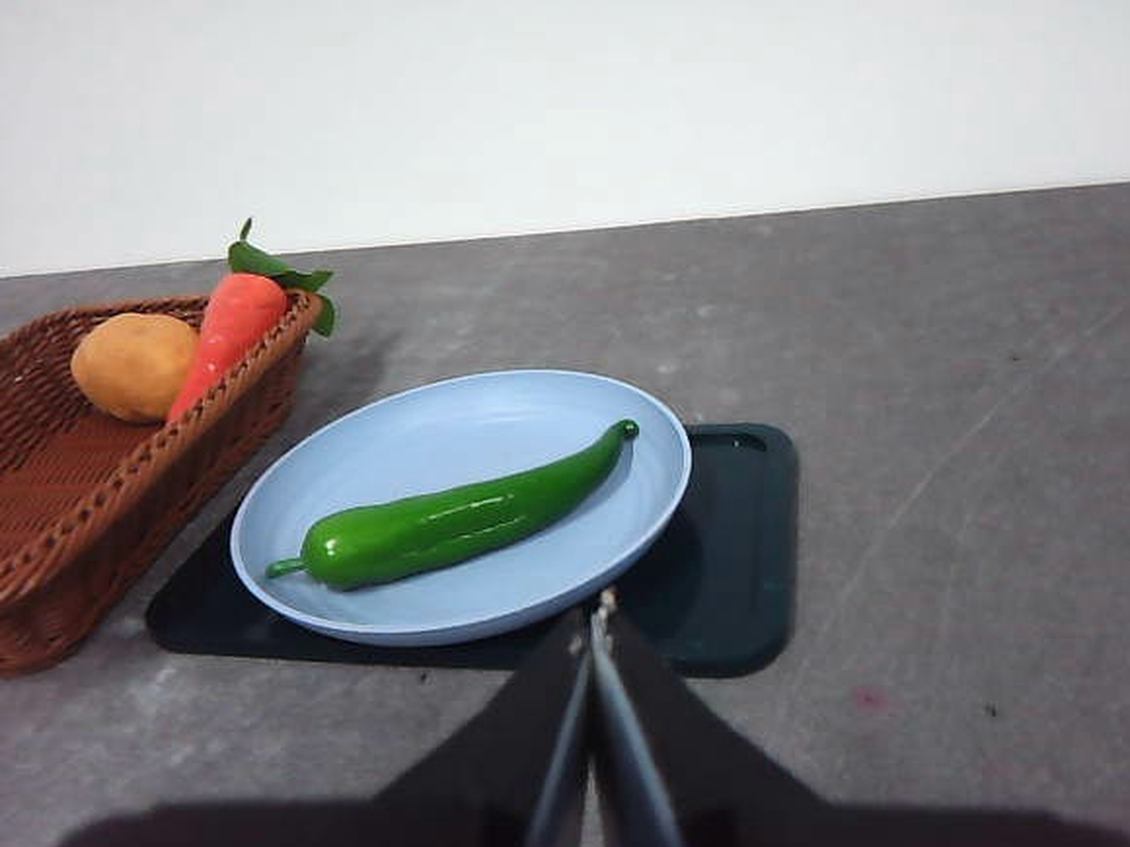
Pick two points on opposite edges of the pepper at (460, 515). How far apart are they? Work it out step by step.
Physical span ≈ 15.1 cm
Opposite edges: (272, 577), (611, 467)
Span in pixels = sqrt((611 - 272)^2 + (577 - 467)^2) = 356 px
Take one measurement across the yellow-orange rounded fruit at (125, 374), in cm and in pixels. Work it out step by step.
Physical span ≈ 5.9 cm
Opposite edges: (111, 413), (149, 314)
Span in pixels = sqrt((149 - 111)^2 + (413 - 314)^2) = 106 px
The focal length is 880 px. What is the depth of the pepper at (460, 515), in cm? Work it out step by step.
Depth = focal length * physical span / span in pixels = 880 * 15.1 / 356 = 37.3 cm
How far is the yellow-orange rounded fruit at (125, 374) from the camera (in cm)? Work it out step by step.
Depth = focal length * physical span / span in pixels = 880 * 5.9 / 106 = 49.0 cm
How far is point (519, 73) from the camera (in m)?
0.695
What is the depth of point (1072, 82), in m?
0.641
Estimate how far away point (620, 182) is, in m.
0.728
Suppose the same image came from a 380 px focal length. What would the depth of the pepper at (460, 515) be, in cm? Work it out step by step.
Depth = focal length * physical span / span in pixels = 380 * 15.1 / 356 = 16.1 cm
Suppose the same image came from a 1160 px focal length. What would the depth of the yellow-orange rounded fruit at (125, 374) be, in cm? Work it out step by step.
Depth = focal length * physical span / span in pixels = 1160 * 5.9 / 106 = 64.6 cm
